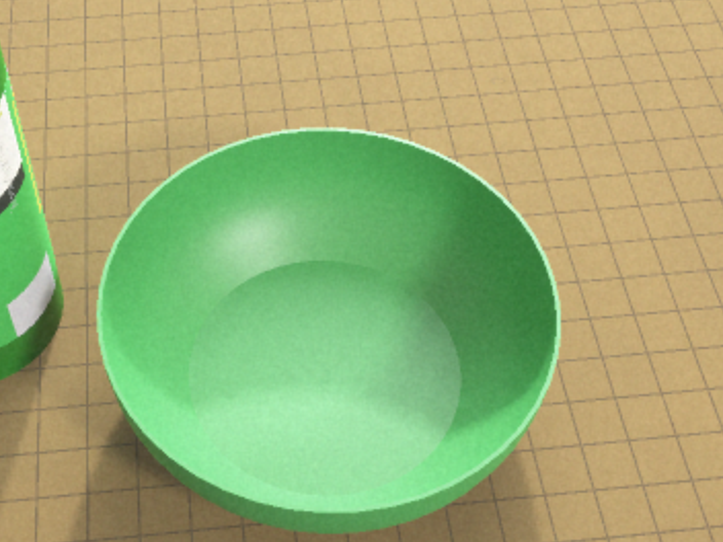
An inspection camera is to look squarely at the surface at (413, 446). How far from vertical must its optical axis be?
0 degrees

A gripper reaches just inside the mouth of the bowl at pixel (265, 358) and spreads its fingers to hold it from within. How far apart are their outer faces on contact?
11.6 cm

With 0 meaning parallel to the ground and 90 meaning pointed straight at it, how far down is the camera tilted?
54 degrees

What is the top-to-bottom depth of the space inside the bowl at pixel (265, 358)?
3.6 cm

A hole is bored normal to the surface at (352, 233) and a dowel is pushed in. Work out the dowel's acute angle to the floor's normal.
41 degrees

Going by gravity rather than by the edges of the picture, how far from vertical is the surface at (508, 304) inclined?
33 degrees

